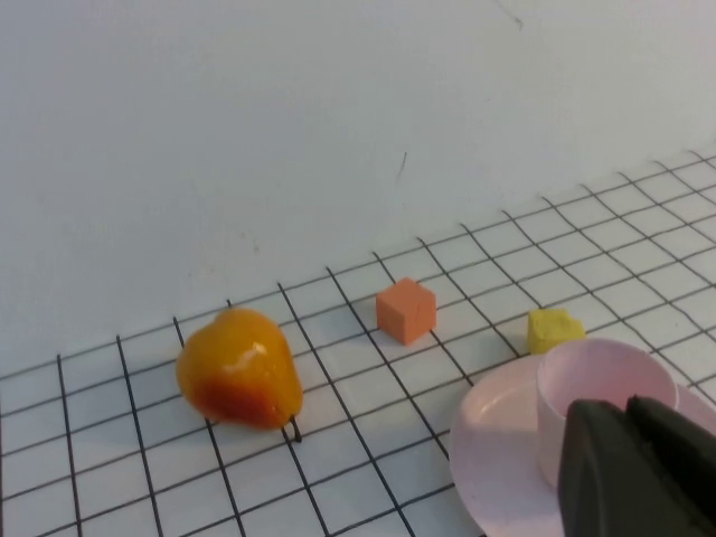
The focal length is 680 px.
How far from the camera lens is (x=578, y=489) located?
0.11 m

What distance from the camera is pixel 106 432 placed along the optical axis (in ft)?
1.74

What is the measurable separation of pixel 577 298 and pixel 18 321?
0.48 meters

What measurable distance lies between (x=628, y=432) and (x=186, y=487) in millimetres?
437

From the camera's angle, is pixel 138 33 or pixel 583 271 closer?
pixel 138 33

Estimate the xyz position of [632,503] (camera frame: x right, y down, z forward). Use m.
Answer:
(0.032, 0.027, 0.082)

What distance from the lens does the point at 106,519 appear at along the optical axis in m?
0.47

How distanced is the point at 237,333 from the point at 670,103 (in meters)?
0.54

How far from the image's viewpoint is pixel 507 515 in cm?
43.2

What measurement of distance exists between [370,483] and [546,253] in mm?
310

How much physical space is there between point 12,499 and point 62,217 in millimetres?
208

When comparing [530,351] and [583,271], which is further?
[583,271]

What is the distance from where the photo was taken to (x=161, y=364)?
585mm

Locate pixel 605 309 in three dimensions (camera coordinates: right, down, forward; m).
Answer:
(0.215, 0.030, 0.600)

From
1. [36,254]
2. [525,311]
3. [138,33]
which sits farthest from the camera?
[525,311]

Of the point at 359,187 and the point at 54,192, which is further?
the point at 359,187

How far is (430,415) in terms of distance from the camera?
0.52 m

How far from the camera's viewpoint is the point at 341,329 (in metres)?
0.60

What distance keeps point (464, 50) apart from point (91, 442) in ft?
1.44

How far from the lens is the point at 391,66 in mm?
563

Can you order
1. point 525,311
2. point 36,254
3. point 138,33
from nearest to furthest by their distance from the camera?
point 138,33 → point 36,254 → point 525,311

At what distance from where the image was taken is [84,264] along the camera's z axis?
0.56 metres

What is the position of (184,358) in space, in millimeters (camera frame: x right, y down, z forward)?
(-127, 60, 490)
